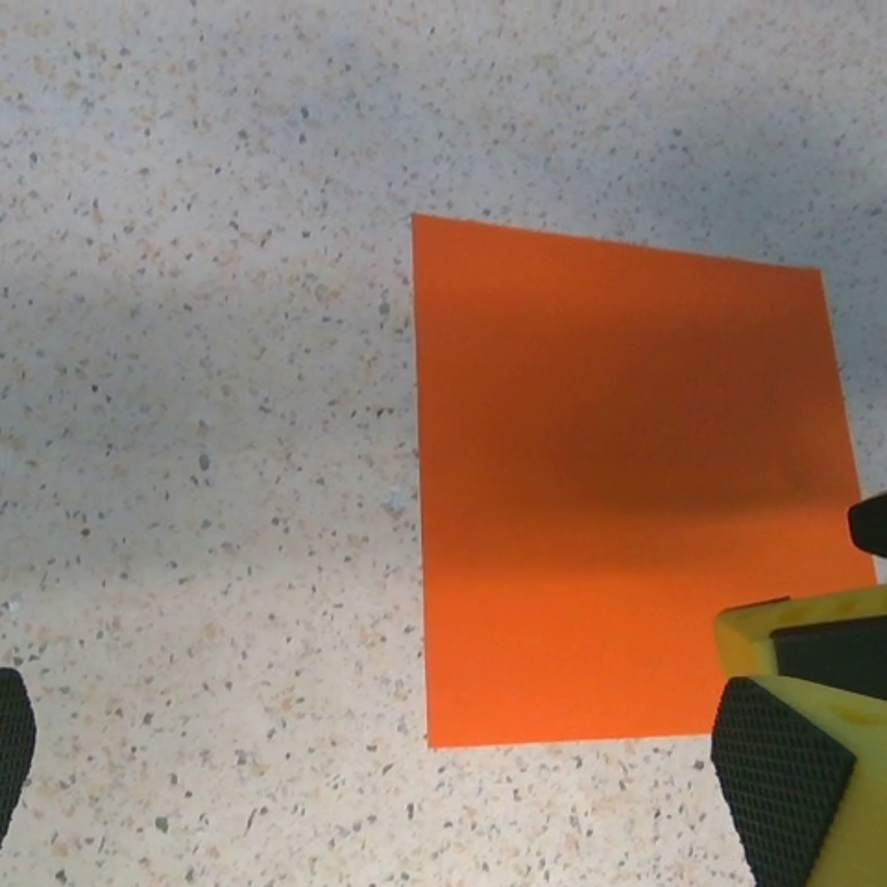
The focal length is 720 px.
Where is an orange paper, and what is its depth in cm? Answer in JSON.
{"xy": [640, 462], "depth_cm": 27.0}
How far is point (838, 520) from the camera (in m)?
0.29
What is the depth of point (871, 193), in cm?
34.2
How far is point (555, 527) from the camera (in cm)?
25.5
